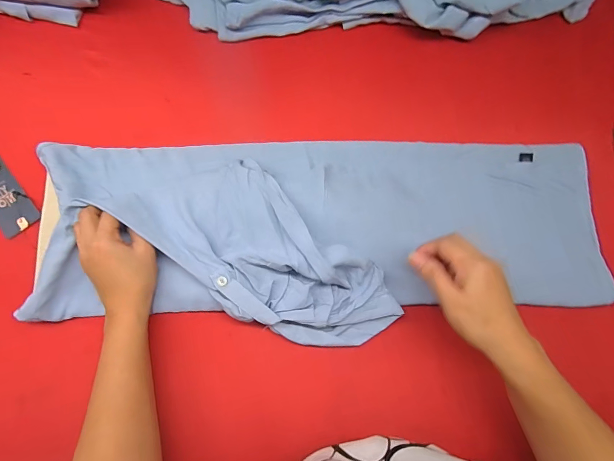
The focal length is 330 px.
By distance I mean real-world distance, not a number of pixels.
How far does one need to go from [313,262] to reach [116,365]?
0.706ft

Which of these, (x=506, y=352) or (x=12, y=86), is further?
(x=12, y=86)

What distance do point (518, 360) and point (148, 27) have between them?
23.57 inches

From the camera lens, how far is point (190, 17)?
45.0cm

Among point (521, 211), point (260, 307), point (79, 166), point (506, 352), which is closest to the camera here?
point (506, 352)

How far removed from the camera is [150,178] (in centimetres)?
40.3

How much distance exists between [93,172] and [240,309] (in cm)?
25.2

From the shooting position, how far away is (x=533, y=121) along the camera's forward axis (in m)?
0.527

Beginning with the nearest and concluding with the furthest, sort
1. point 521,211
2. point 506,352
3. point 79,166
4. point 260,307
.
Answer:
point 506,352
point 260,307
point 79,166
point 521,211

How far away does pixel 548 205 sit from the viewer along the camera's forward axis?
43.7cm

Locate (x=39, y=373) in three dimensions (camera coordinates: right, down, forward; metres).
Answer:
(-0.312, 0.166, 0.364)

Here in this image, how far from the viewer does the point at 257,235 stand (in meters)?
0.372

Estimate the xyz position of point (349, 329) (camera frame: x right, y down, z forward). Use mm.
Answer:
(48, 115, 381)

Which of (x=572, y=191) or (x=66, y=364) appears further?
(x=572, y=191)

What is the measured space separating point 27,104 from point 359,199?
1.477 ft

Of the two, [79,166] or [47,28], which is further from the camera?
[47,28]

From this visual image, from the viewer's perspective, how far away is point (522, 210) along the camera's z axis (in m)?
0.438

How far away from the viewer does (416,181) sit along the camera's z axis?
0.435 metres

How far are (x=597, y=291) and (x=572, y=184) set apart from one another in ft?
0.445

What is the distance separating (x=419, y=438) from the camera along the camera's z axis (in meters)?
0.377

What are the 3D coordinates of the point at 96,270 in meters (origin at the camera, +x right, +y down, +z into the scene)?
(-0.214, 0.041, 0.323)

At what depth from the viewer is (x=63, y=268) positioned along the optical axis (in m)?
0.357

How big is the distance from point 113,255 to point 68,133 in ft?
0.741
